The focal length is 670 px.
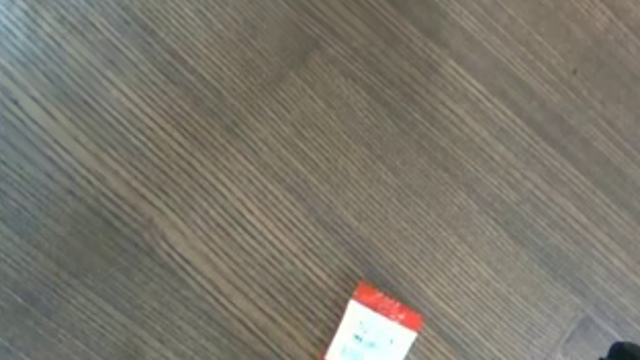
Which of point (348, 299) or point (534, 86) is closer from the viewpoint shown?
point (348, 299)

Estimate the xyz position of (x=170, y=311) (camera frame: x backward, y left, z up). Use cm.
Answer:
(-24.5, 5.6, -4.9)

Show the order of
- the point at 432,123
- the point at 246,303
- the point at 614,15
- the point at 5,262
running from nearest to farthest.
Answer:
1. the point at 5,262
2. the point at 246,303
3. the point at 432,123
4. the point at 614,15

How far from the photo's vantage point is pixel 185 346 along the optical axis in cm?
24.7

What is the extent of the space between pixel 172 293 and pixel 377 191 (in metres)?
0.089

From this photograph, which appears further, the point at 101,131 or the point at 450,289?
the point at 450,289

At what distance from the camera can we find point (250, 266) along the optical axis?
0.253 meters

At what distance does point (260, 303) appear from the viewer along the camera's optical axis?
25.5cm

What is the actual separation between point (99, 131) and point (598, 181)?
0.211m

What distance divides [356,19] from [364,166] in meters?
0.059

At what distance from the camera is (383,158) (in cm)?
26.9

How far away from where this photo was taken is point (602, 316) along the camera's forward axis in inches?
11.78

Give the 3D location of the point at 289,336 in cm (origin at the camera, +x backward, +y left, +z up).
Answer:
(-25.8, 1.2, -6.0)

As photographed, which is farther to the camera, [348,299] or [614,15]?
[614,15]

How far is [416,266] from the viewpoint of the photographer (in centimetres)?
27.3

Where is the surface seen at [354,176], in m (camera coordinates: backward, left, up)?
(-0.265, -0.013, 0.001)

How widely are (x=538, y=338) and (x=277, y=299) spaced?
115 millimetres

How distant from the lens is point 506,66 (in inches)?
11.21

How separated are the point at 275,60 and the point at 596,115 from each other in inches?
5.70

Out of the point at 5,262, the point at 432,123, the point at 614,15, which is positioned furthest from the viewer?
the point at 614,15

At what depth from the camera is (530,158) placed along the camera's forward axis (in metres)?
0.288

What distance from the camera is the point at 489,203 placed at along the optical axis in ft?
0.928
